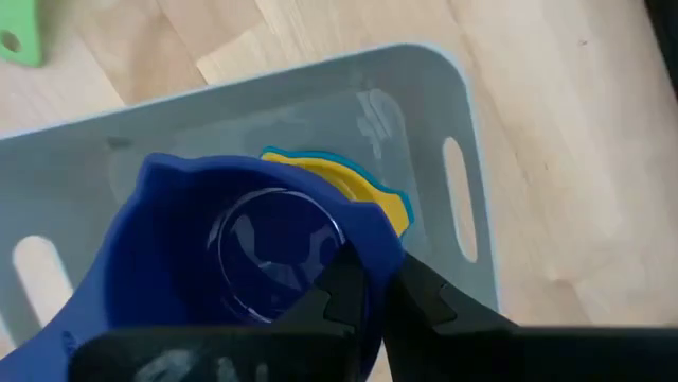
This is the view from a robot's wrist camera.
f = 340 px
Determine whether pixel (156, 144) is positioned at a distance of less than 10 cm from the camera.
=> No
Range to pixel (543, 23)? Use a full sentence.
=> From the lens, pixel (543, 23) is about 19.5 cm away.
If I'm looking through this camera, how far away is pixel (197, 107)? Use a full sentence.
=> Pixel (197, 107) sits 14.4 cm from the camera.
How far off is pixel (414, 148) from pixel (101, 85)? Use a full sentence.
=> The vector from pixel (101, 85) to pixel (414, 148) has a length of 18.3 cm.
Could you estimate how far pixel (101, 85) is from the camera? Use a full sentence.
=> From the lens, pixel (101, 85) is about 19.4 cm away.
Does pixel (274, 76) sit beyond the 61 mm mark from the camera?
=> Yes
